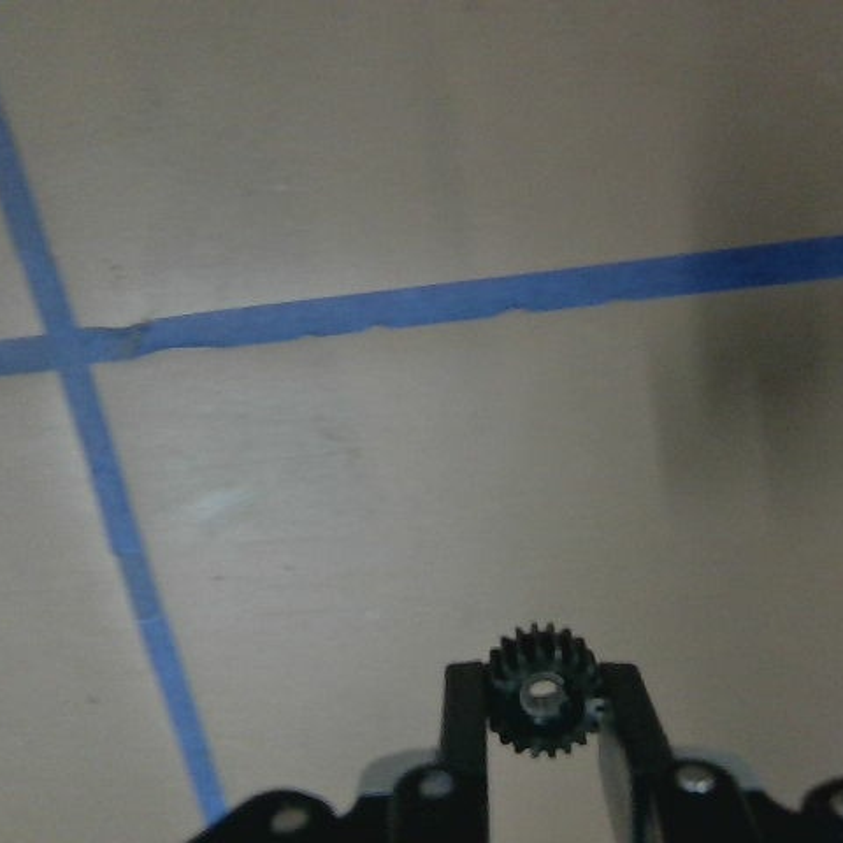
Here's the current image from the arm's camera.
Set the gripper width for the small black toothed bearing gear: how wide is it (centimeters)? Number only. 1.9
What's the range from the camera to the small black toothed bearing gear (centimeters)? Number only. 14.4
